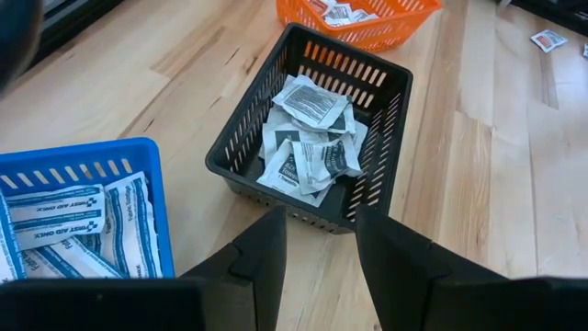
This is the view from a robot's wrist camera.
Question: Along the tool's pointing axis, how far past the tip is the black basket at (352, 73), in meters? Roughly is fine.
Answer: It's 0.18 m.

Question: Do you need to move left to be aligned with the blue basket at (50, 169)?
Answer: Yes.

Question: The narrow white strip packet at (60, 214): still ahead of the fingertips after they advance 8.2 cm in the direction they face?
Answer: No.

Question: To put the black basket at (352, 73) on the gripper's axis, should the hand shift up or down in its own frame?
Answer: In the tool frame, the vertical direction toward the black basket at (352, 73) is up.

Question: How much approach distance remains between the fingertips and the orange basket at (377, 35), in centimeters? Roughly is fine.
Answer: 24 cm forward.

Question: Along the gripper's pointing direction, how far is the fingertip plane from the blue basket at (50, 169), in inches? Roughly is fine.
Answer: About 2 in, forward only.

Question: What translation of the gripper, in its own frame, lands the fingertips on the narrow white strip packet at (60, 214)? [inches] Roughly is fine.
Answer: Shift 6 in left, 1 in down and 2 in forward.

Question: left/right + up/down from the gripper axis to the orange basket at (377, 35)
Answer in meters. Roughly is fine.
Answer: To center the orange basket at (377, 35) on the tool axis, the gripper moves 0.07 m right and 0.08 m up.

